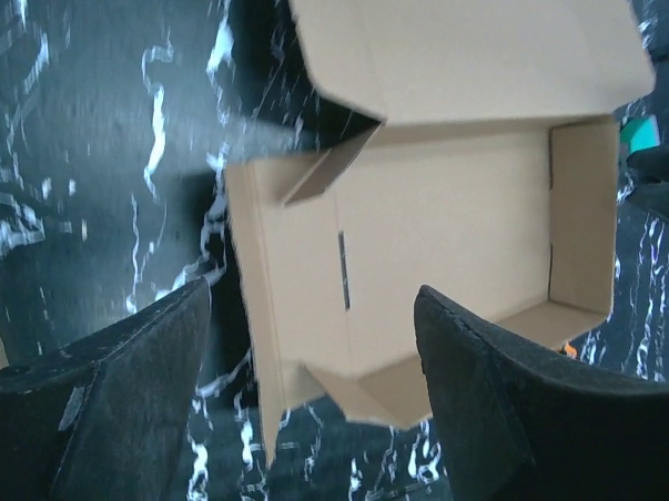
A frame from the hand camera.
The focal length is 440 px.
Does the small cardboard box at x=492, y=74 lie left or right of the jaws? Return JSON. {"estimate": "right"}
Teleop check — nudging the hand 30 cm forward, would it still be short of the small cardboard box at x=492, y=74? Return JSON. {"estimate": false}
